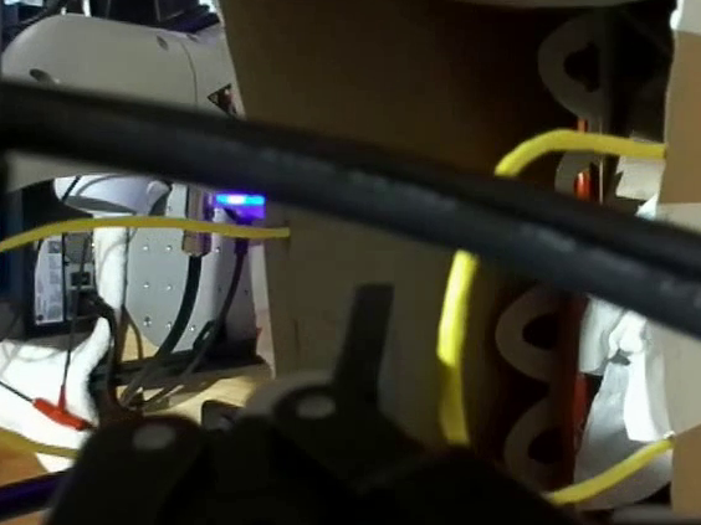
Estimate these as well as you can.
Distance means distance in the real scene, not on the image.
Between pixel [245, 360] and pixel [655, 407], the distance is sixty-eight centimetres.
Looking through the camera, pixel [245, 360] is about eighty-eight centimetres away.
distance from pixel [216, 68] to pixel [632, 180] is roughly thirty-six centimetres
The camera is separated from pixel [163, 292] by ninety-eight centimetres.
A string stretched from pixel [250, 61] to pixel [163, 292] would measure sixty-eight centimetres.
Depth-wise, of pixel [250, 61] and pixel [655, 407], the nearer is pixel [655, 407].
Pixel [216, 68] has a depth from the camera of sixty-nine centimetres.
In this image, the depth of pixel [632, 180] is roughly forty-three centimetres.
